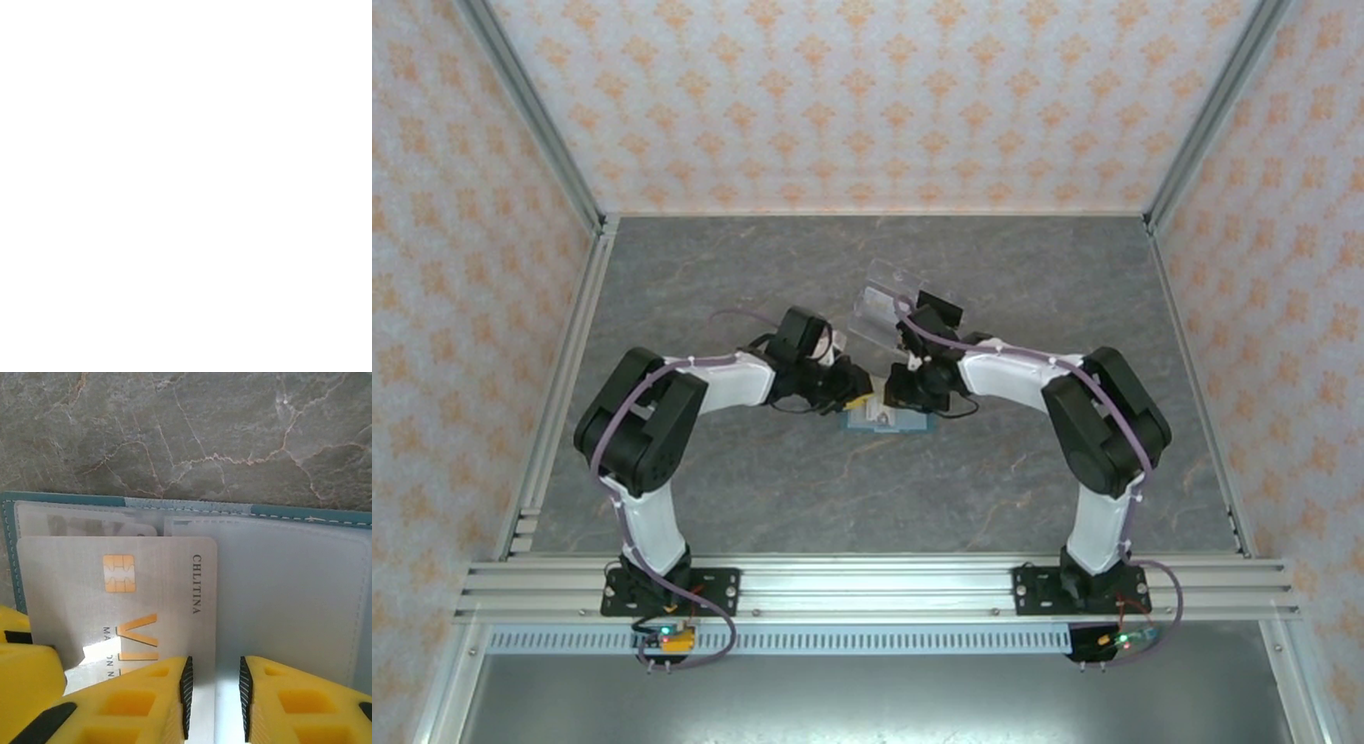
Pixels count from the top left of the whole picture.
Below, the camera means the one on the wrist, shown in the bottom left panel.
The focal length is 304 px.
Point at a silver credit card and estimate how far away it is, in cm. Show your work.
Location: (120, 597)
Edge pixels: (33, 640), (216, 640)
Apparent size = 216 − 33 = 183 px
True size ≈ 5.7 cm
Distance = focal length × true size ÷ apparent size = 304 × 5.7 ÷ 183 = 9.5 cm
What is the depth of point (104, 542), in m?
0.085
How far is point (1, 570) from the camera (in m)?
0.142
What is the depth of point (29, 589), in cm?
9.0
